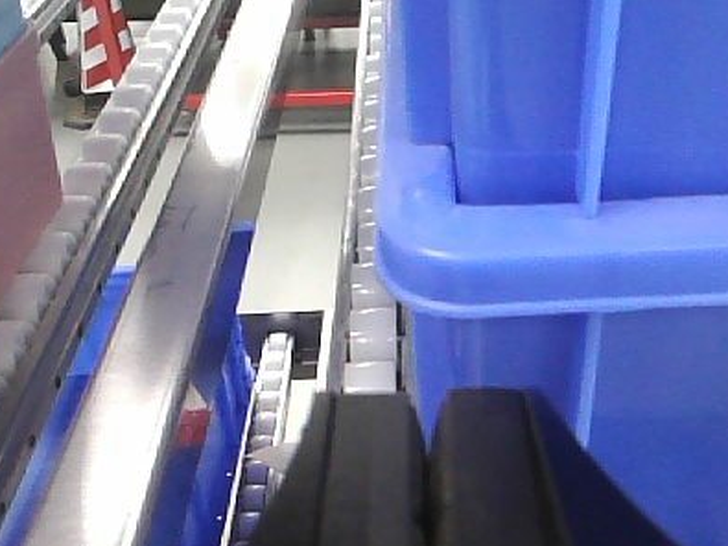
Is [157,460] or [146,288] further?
[146,288]

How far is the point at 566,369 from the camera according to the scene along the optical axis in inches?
8.38

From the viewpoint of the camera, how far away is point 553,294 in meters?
0.19

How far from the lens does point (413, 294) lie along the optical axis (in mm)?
188

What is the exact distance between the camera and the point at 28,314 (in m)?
0.46

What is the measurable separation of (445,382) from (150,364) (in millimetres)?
186

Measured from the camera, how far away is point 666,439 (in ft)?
0.76

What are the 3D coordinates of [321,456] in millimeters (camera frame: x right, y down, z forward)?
(-4, 20, 100)

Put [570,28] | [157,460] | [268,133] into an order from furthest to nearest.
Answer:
[268,133] → [157,460] → [570,28]

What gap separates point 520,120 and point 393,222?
0.115 ft

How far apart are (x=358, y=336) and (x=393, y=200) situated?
25.2 cm

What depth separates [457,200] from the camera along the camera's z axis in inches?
7.87

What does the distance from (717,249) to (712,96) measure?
0.03m

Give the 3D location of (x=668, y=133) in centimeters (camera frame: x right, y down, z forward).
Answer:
(6.5, -3.0, 18.9)

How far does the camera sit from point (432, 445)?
0.339ft

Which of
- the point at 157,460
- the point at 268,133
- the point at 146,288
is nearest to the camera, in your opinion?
the point at 157,460

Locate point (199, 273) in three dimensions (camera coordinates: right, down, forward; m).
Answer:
(-0.077, 0.000, 0.434)

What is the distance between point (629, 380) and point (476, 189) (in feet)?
0.20

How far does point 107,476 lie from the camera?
330 mm

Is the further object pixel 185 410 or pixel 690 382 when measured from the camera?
pixel 185 410

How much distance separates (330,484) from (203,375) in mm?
316

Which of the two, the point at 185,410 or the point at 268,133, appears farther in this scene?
the point at 268,133

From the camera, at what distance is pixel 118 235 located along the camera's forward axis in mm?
561
